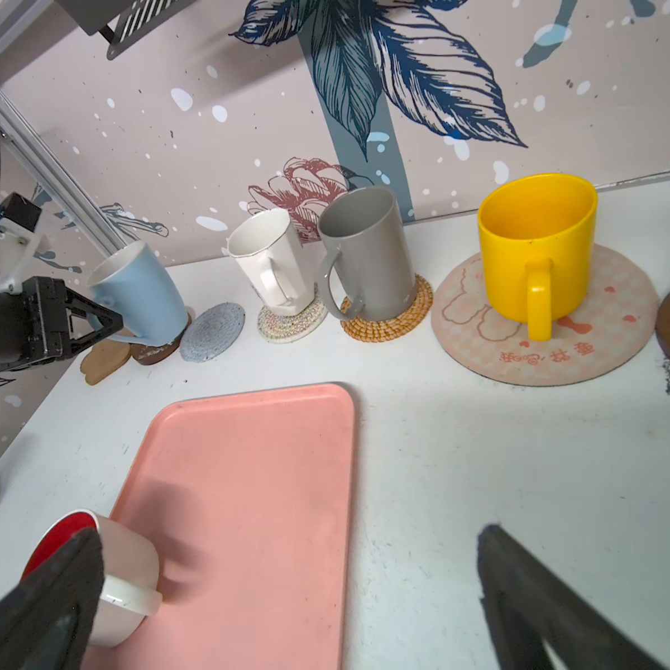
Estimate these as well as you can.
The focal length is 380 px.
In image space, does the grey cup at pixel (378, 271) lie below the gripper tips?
No.

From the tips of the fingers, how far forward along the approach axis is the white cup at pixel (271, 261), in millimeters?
343 mm from the fingertips.

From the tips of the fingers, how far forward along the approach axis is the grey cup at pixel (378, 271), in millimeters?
299 mm from the fingertips.

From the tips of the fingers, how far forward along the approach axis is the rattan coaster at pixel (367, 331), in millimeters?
315 mm from the fingertips.

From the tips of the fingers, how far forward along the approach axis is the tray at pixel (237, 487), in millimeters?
205 mm from the fingertips.

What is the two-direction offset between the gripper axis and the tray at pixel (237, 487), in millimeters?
You'd move 49 mm left and 210 mm down.

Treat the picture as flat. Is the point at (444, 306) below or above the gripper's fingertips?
The point at (444, 306) appears above the gripper's fingertips in the picture.

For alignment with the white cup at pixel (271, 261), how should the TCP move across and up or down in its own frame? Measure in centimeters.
Shift 1.7 cm left and 3.7 cm down.

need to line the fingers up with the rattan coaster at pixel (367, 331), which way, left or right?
Right!

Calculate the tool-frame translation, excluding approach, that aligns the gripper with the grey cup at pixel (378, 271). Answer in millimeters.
Go 93 mm right and 33 mm down.

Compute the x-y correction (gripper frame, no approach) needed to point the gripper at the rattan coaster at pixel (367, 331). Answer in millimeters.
It's 91 mm right and 105 mm down.

